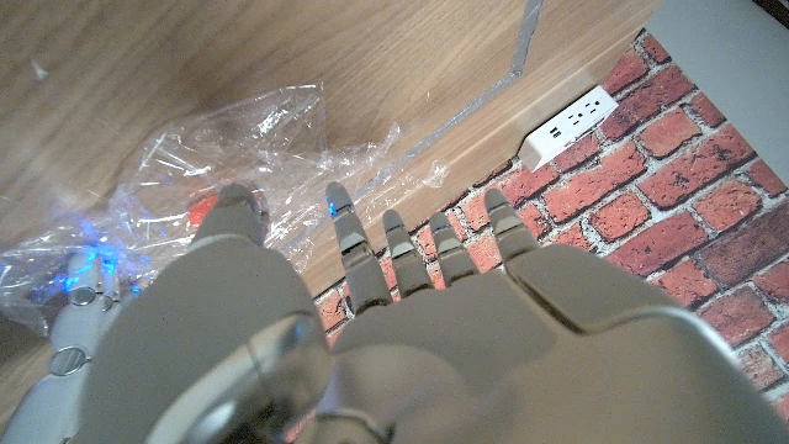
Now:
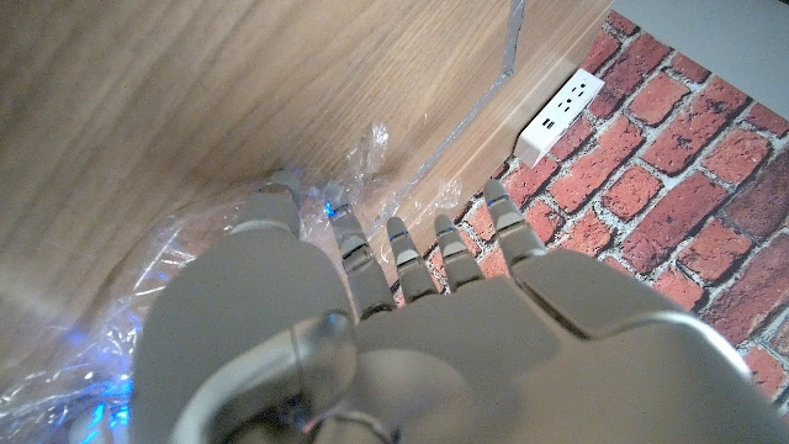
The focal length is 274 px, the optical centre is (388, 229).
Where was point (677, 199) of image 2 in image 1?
[660, 232]
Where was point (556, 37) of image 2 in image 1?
[574, 48]
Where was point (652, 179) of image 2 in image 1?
[642, 209]
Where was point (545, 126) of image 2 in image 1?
[552, 134]
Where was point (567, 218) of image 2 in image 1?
[554, 227]
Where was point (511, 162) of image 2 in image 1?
[514, 162]
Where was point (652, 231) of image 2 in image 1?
[629, 256]
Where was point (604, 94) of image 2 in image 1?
[619, 116]
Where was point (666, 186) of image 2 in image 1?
[653, 218]
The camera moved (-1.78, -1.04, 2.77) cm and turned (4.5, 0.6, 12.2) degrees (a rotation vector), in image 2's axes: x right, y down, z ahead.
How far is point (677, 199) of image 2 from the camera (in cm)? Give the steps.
Same point in image 1: (660, 232)
Lens distortion: small
Corrected for the turn = (660, 232) rotated by (-4.5, -0.6, -12.2) degrees = (650, 197)
Disparity in x = 650 − 677 = -27 px
Pixels from centre = 650 − 388 = 262 px
Depth = (focal length × move right − pixels from centre × move ahead) / disparity = (274 × (-1.78) − 262 × 2.77) / (-27) = (-487.72 − 725.74) / (-27) = -1213.46 / (-27) = 44.9 cm
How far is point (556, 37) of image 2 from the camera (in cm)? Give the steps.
Same point in image 1: (574, 48)
Lens distortion: small, but non-square pixels can throw off triangulation
Estimated depth ≈ 29.4 cm
